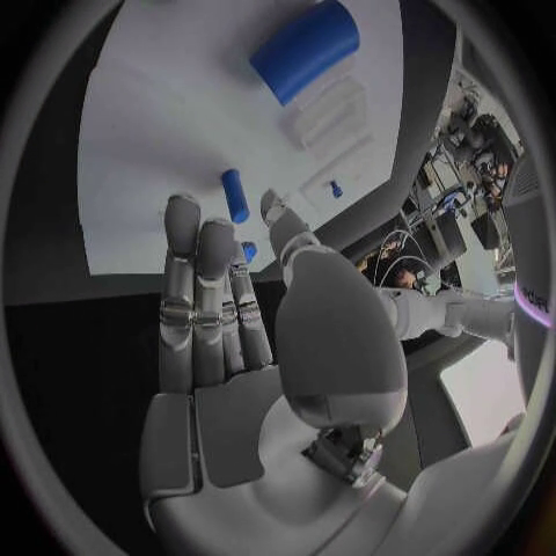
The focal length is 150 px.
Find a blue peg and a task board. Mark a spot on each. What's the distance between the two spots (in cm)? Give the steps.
Blue peg: pixel (236, 195), depth ~ 12.1 cm
Task board: pixel (334, 119), depth ~ 11.4 cm
Difference across the image ~ 11.2 cm
Depth difference = 12.1 - 11.4 = 0.7 cm
Straight-line distance = sqrt(difference across the image**2 + depth difference**2) = sqrt(11.2**2 + 0.7**2) = 11.2 cm
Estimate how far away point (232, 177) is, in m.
0.124
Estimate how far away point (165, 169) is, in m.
0.097
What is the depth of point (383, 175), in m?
0.236
